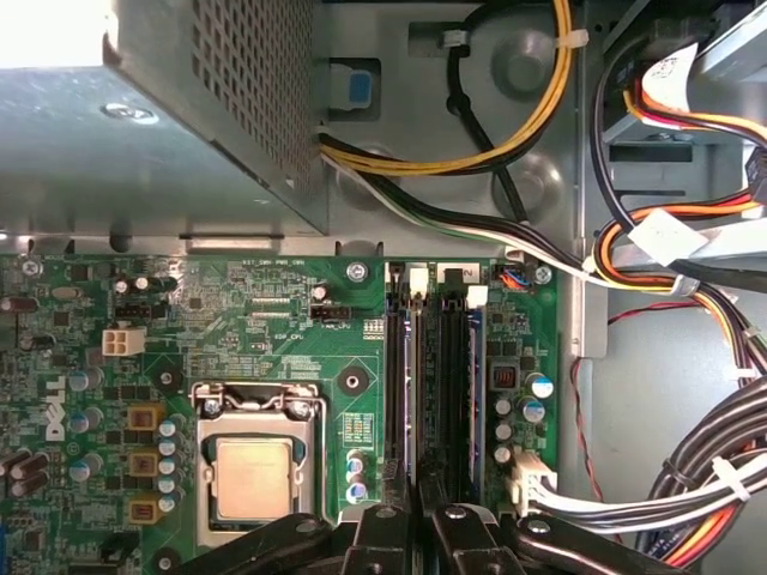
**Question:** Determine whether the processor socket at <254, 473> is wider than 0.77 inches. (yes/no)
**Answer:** yes

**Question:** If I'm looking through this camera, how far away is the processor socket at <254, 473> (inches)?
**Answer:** 7.2

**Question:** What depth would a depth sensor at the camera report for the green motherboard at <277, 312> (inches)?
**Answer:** 7.4

